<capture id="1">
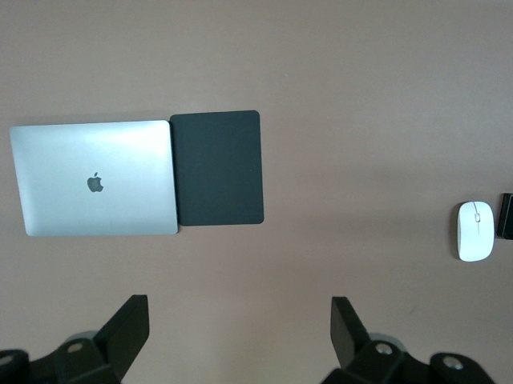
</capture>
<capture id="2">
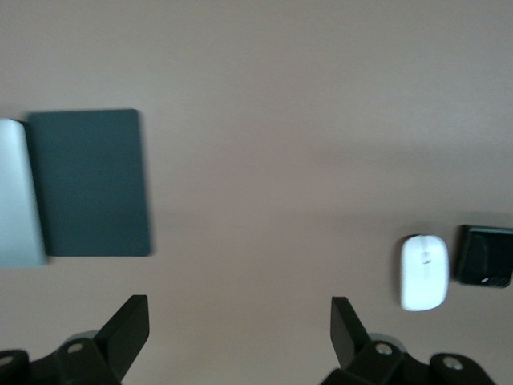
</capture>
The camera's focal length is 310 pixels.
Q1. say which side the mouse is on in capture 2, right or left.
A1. Right.

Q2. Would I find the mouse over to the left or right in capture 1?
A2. Right.

